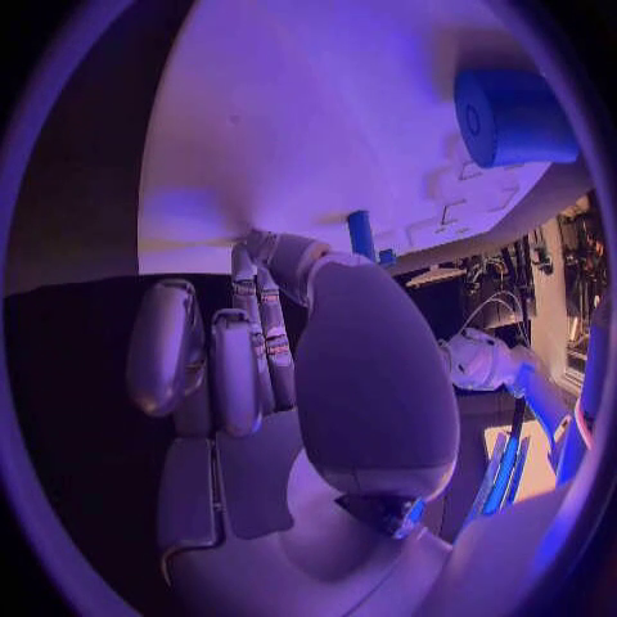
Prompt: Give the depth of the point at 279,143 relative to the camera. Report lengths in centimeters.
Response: 5.8 cm

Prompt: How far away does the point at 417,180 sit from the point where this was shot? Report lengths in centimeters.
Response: 9.4 cm

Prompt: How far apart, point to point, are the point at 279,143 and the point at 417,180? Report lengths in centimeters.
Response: 9.7 cm

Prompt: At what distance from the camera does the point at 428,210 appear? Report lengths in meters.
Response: 0.137 m

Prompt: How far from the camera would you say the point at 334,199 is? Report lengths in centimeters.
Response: 10.5 cm

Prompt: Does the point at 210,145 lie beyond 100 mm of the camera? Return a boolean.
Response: false

